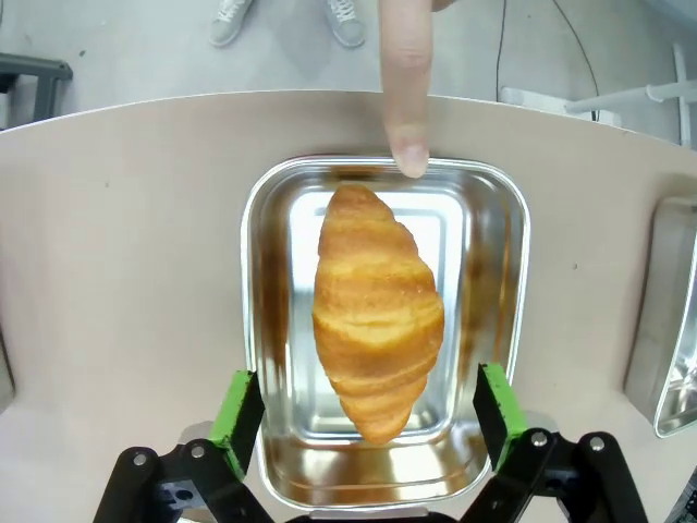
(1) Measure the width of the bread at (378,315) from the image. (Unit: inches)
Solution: It measures about 2.5 inches.
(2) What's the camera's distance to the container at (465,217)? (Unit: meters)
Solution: Estimated at 0.212 meters.
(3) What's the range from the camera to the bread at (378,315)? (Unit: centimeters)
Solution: Around 17.8 centimeters.
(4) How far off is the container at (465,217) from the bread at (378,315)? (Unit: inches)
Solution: 3.1 inches
